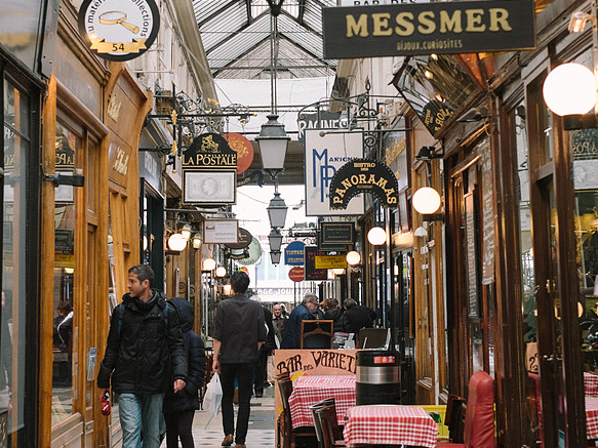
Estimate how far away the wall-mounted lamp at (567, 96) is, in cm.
529.3
